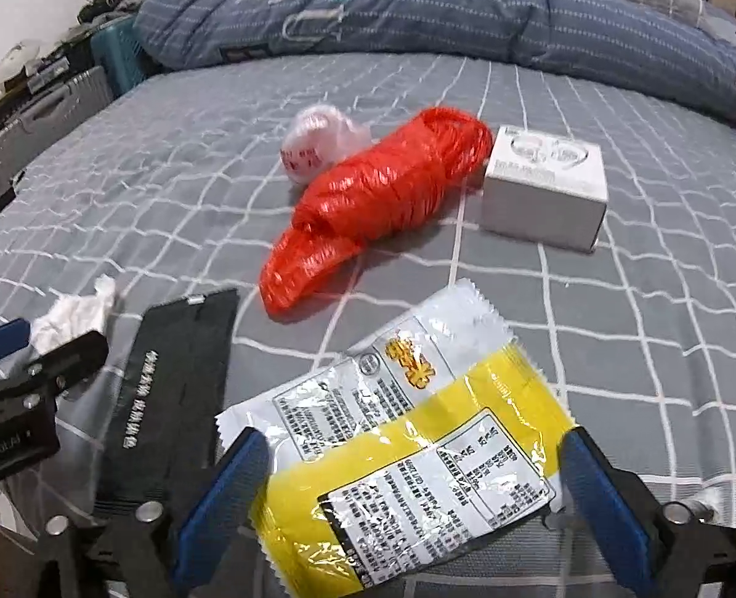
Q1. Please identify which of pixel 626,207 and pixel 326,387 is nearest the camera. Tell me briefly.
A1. Closer: pixel 326,387

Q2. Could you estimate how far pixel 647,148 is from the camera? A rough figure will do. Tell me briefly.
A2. Depth: 321 mm.

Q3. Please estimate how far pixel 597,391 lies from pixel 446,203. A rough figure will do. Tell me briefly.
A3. About 150 mm.

